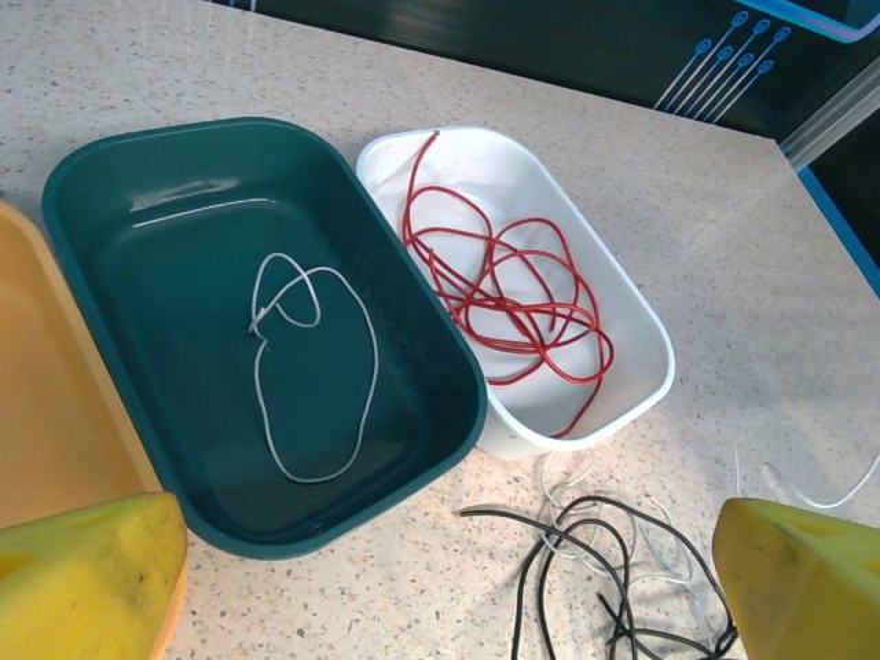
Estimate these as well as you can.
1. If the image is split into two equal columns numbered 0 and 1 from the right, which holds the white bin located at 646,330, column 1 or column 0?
column 0
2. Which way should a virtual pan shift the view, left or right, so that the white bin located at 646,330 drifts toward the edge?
left
